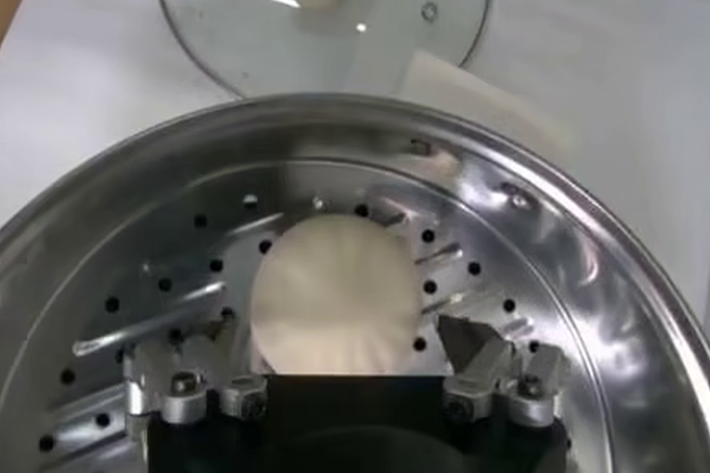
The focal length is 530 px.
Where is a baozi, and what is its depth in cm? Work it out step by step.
Pixel: (335, 294)
Edge pixels: (251, 294), (422, 294)
Apparent span = 422 - 251 = 171 px
True span: about 7.3 cm
Depth = focal length * true span / apparent span = 530 * 7.3 / 171 = 22.6 cm
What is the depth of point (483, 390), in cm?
15.1
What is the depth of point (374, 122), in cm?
20.5
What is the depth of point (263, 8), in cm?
43.2
